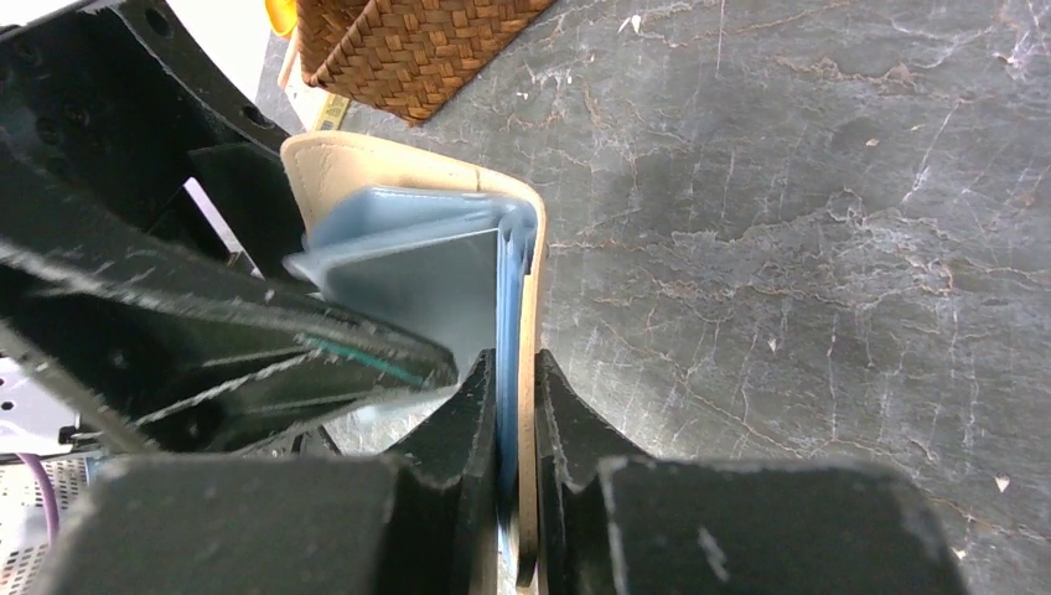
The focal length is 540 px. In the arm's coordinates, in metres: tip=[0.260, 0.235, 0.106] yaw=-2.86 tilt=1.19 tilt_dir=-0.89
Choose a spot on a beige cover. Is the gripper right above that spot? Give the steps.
Beige cover: at (337, 161)
Spot straight below the gripper: (683, 363)
Gap right in the image ≈ -0.029 m
Gap up in the image ≈ 0.053 m
Image right, in the arm's axes = (cos(yaw), sin(yaw)) = (cos(-2.86), sin(-2.86)) = (-0.961, -0.278)
Image up, in the arm's axes = (-sin(yaw), cos(yaw)) = (0.278, -0.961)
Move = gap right × image right + gap up × image up = -0.029 × (-0.961, -0.278) + 0.053 × (0.278, -0.961) = (0.043, -0.043) m
Target = tip + move = (0.260, 0.235) + (0.043, -0.043) = (0.303, 0.192) m
Distance to move = √(0.043² + (-0.043)²) = 0.061 m
Lined up (within 0.02 m)? 0.061 ≥ 0.02, so no
